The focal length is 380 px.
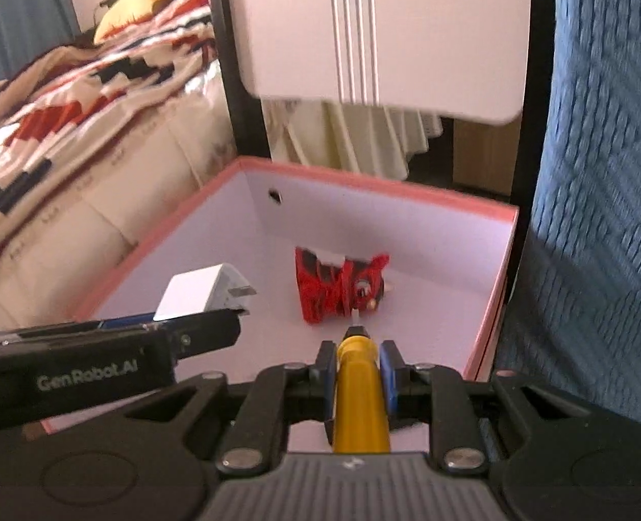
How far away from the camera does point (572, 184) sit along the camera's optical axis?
22.2 centimetres

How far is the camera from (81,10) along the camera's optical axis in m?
2.030

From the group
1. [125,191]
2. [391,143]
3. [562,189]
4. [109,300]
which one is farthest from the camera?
[391,143]

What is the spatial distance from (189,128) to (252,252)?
176mm

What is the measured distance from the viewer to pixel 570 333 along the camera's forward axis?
278 millimetres

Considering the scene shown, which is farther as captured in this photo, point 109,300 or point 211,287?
point 109,300

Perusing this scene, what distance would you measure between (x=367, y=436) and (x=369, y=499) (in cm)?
4.2

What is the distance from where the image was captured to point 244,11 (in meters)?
0.327

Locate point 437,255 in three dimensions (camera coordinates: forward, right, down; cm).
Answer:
(35.8, 11.5, -0.5)

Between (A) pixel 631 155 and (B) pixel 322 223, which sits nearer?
(A) pixel 631 155

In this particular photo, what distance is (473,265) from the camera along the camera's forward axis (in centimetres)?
33.9

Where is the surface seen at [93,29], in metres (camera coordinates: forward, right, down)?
(1.978, -1.697, -1.647)

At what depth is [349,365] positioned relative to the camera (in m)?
0.121

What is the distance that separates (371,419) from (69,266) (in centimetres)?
35.7

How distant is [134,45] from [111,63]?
0.388 metres

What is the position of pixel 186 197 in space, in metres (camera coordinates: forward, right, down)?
(0.416, -0.158, -0.073)

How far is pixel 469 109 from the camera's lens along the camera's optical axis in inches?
10.86

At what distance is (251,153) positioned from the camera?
452mm

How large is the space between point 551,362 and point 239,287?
0.279 m

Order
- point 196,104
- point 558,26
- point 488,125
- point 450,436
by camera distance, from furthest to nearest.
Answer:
point 488,125
point 196,104
point 558,26
point 450,436

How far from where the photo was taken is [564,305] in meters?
0.278

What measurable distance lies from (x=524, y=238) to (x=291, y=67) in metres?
0.277

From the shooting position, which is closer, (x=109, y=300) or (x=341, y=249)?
(x=109, y=300)
